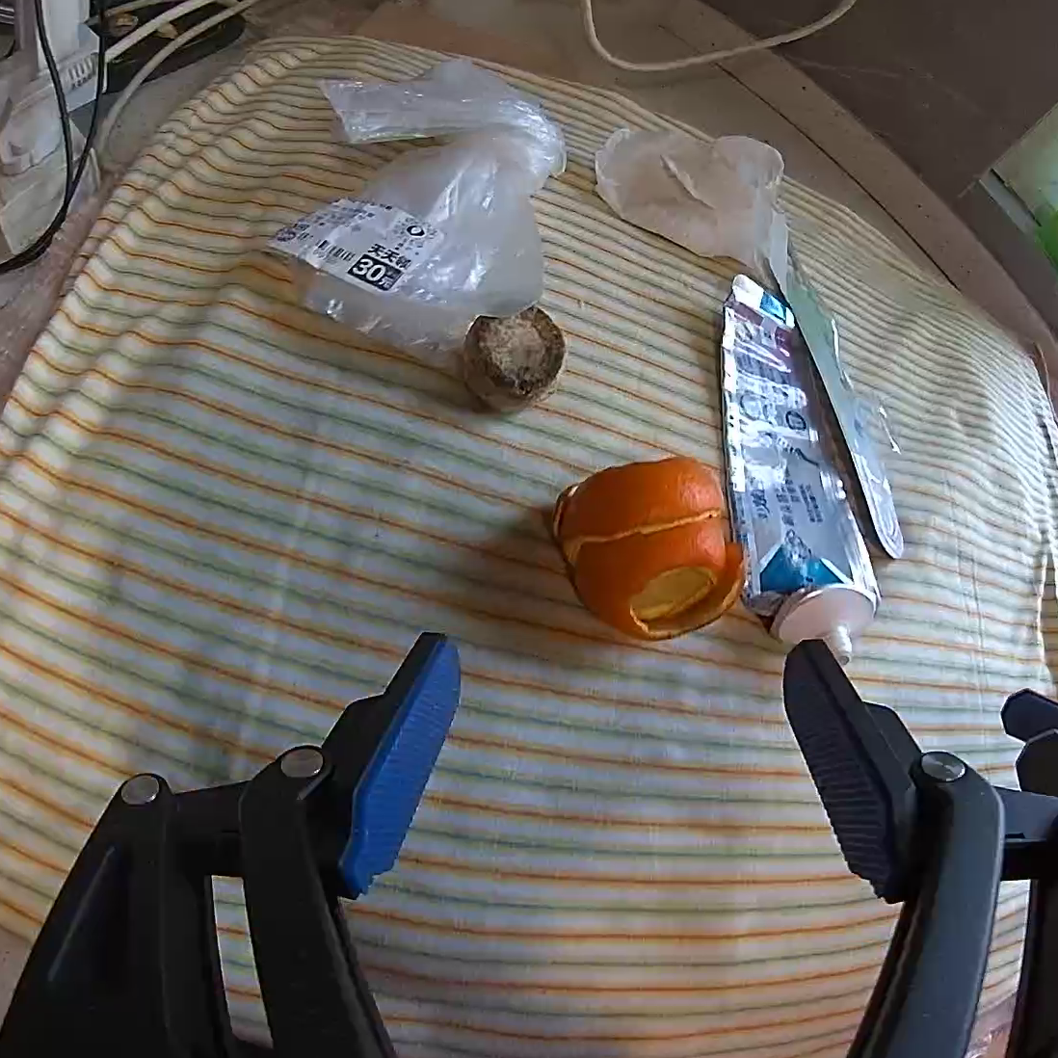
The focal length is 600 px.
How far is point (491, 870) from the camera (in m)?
0.14
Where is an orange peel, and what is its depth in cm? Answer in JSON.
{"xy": [649, 545], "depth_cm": 15.4}
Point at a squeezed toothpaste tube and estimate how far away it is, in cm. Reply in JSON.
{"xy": [785, 454], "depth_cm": 23.7}
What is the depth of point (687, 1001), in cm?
13.0
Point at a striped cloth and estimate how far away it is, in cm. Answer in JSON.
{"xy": [249, 561], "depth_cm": 14.2}
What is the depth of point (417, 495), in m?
0.17
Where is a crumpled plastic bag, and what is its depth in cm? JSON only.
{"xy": [433, 223], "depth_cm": 18.6}
